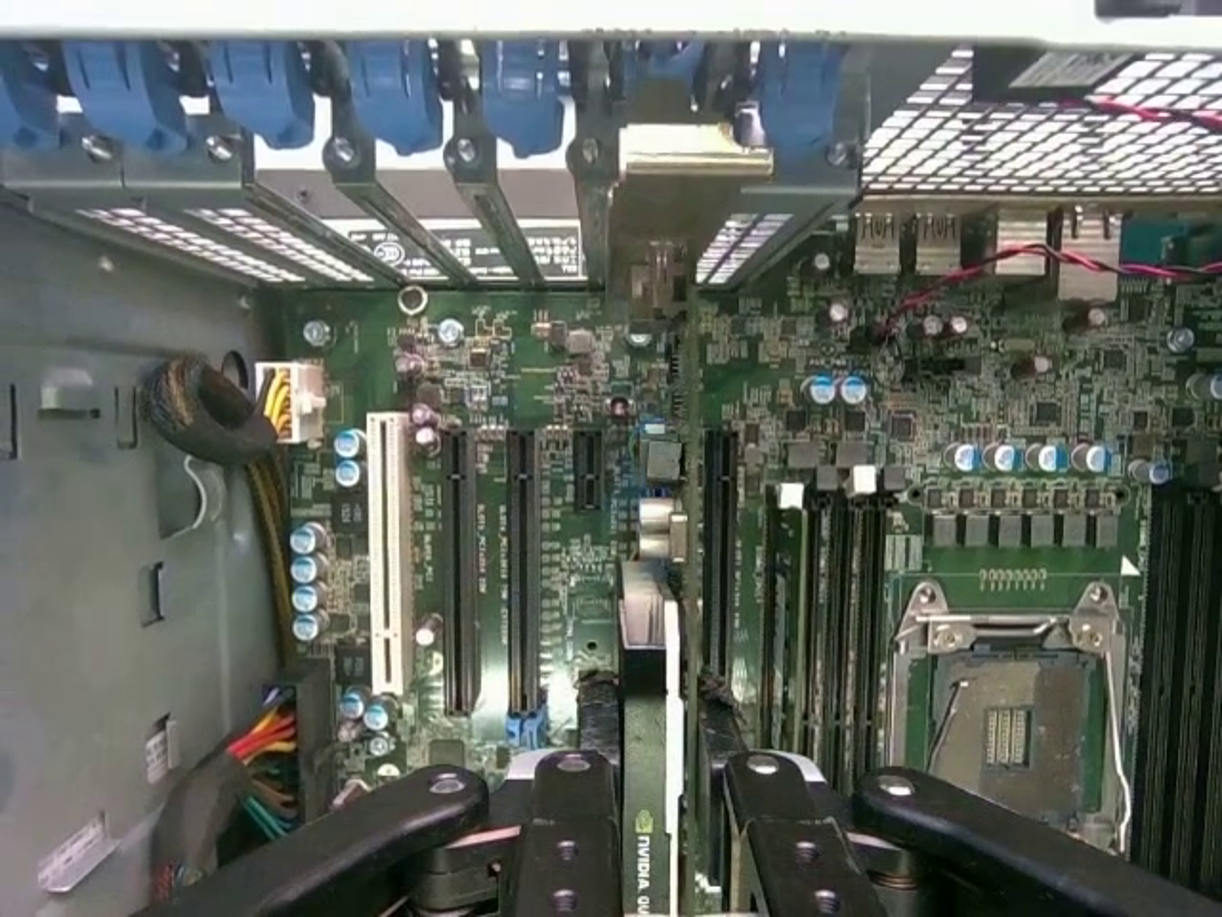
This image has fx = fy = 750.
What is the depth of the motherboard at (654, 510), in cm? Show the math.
Real size ≈ 27.6 cm
Endpoints: (291, 478), (1149, 554)
Apparent size = √((1149 − 291)² + (554 − 478)²) = 861 px
Depth = focal length × real size / apparent size = 750 × 27.6 / 861 = 24.0 cm
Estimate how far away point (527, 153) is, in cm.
12.0
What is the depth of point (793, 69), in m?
0.109
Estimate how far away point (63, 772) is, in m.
0.151
